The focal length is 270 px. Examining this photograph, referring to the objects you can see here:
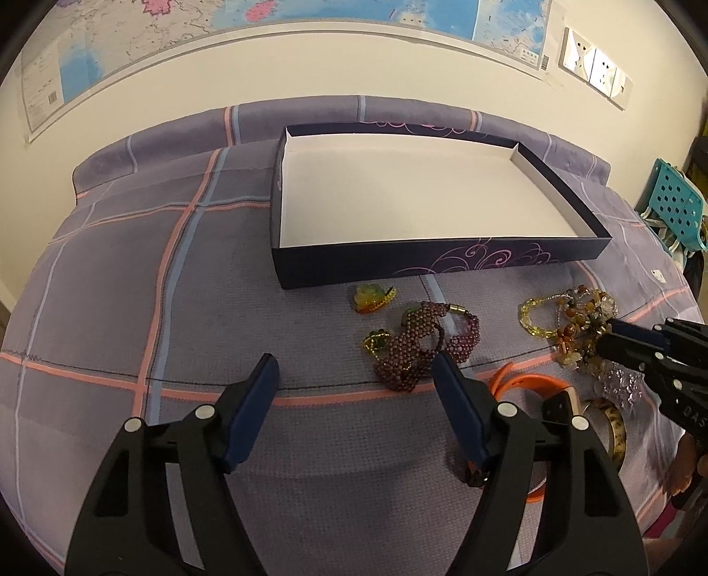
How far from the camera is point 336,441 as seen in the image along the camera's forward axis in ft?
0.338

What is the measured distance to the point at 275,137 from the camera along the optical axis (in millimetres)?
299

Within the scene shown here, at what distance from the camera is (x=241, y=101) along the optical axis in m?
0.273

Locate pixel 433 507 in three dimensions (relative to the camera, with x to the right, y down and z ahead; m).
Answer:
(0.034, 0.095, 0.084)

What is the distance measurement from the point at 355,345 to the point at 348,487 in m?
0.069

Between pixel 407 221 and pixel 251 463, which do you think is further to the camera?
pixel 407 221

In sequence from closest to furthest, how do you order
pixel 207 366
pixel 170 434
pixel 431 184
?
pixel 170 434
pixel 207 366
pixel 431 184

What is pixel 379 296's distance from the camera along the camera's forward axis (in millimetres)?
141

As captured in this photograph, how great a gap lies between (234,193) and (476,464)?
0.793 ft

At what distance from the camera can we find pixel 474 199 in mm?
222

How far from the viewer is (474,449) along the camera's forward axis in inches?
2.55

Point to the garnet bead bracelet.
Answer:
(421, 344)

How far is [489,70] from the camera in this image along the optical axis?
266mm

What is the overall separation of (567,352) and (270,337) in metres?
0.176

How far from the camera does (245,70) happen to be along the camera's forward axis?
0.793ft

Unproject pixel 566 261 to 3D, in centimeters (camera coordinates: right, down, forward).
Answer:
(18.3, -2.2, 18.3)

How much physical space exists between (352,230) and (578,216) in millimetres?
244

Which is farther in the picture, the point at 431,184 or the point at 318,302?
the point at 431,184
